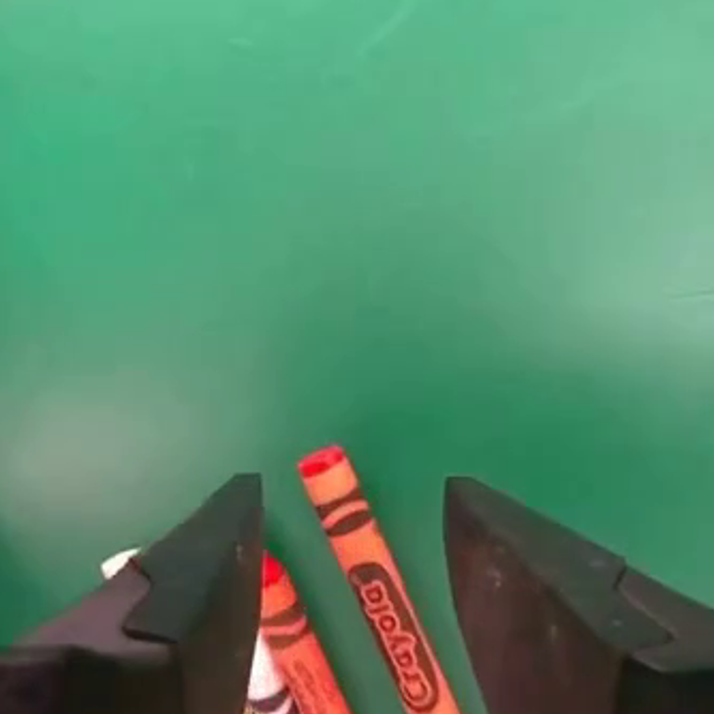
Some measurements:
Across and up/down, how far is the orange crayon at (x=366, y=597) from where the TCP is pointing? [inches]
0.1 right, 0.7 down
